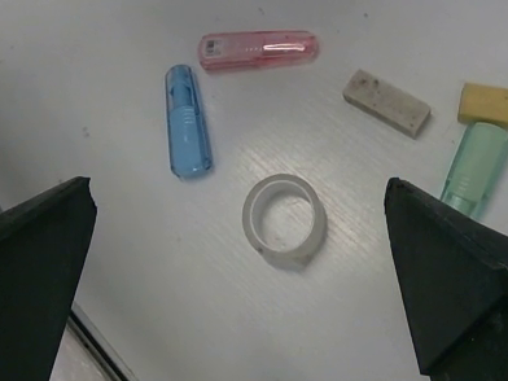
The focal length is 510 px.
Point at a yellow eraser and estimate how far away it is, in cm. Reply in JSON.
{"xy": [489, 103], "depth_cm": 30.6}
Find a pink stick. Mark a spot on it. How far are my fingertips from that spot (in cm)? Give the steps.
Where the fingertips would meet: at (237, 191), depth: about 14.9 cm
Pink stick: at (259, 51), depth: about 35.8 cm
Ahead = object depth - fingertip depth = 35.8 - 14.9 = 20.9 cm
Right of the fingertips: about 0.7 cm
Down from the fingertips: about -7.1 cm
Distance = sqrt(ahead^2 + right^2 + down^2) = sqrt(20.9^2 + 0.7^2 + (-7.1)^2) = 22.1 cm
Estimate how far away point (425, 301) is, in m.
0.113
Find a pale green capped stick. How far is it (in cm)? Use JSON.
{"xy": [476, 166], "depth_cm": 29.5}
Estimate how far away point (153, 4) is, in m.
0.409
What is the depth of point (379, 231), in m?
0.305
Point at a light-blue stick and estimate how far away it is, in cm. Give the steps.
Location: (184, 121)
Edge pixels: (168, 123), (205, 120)
Size in pixels = sqrt((205 - 168)^2 + (123 - 120)^2) = 37 px
True size: about 2.6 cm
Distance from the camera = focal length * true size / size in pixels = 510 * 2.6 / 37 = 35.8 cm
